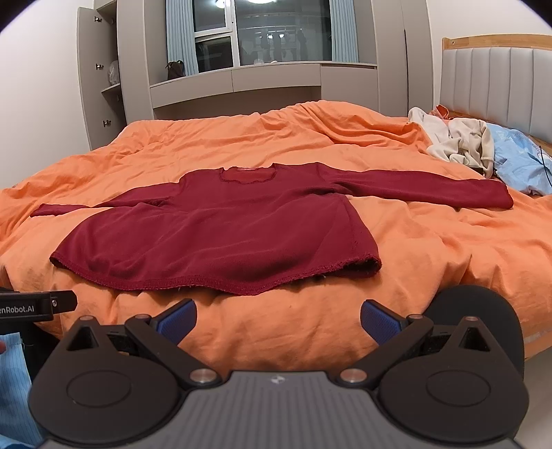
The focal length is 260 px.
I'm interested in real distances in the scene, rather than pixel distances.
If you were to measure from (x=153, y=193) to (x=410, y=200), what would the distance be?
612 millimetres

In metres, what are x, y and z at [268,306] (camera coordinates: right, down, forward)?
(-0.008, 0.053, 0.205)

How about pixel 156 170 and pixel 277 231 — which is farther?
pixel 156 170

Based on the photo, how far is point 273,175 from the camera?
2.058ft

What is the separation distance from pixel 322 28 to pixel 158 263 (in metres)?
3.027

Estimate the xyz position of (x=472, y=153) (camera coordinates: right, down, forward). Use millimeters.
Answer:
(645, -290, 635)

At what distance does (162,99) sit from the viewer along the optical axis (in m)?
1.749

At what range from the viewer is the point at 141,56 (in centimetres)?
151.1

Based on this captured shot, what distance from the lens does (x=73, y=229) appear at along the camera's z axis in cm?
28.3

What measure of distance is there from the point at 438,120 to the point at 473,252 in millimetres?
1094

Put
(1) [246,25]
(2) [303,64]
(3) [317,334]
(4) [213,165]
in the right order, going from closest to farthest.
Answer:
(3) [317,334]
(4) [213,165]
(2) [303,64]
(1) [246,25]

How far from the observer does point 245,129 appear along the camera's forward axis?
106.5cm

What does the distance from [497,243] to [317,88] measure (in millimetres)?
1964

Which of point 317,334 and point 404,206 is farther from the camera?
point 404,206

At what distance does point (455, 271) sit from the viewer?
7.91 inches

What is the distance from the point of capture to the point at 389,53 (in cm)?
153.8

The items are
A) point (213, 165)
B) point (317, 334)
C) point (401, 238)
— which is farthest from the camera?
point (213, 165)

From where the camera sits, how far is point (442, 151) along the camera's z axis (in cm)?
68.6

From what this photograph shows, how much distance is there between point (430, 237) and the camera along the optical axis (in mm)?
252

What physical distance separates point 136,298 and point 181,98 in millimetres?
2068

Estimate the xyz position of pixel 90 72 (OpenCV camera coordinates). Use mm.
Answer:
(-1665, -1485, 1420)

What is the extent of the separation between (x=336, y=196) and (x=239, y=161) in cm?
49.2

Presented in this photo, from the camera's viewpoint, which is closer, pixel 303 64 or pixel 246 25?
pixel 303 64
